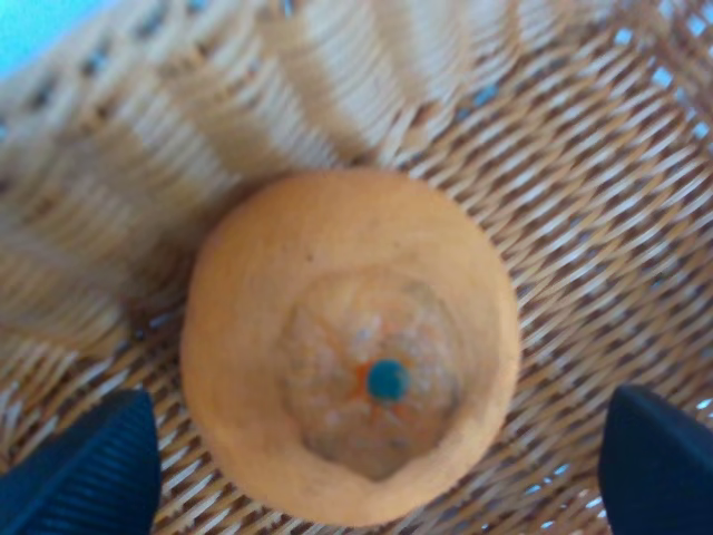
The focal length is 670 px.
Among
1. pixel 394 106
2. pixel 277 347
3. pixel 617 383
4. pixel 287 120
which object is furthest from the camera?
pixel 617 383

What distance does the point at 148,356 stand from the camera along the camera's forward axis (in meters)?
0.19

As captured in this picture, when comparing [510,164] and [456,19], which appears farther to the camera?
[510,164]

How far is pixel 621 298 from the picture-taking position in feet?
0.67

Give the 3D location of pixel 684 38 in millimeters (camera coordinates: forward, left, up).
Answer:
(198, -93, 68)

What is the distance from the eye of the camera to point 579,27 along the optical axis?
203 mm

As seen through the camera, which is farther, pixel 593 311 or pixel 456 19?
pixel 593 311

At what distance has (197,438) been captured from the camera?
0.19 metres

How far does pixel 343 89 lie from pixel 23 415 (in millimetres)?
126

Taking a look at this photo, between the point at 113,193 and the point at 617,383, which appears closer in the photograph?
the point at 113,193

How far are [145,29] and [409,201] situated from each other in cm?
5.9

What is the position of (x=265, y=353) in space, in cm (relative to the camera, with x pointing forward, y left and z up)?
(12.9, 1.9, -1.6)

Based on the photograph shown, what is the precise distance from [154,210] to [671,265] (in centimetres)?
14.9

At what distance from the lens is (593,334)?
20.2 cm

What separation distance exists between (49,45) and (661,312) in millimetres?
175

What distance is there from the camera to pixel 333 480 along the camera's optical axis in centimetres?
12.9

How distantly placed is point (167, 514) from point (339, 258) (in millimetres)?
108

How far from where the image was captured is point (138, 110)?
12.3cm

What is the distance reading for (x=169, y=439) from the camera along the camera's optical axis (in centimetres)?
19.3

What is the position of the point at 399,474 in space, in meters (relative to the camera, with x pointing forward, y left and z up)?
(0.129, -0.007, -0.039)

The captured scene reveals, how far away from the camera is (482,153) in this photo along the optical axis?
19.9 centimetres

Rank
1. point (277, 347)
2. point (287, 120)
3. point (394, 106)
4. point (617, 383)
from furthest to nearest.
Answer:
point (617, 383) → point (394, 106) → point (287, 120) → point (277, 347)
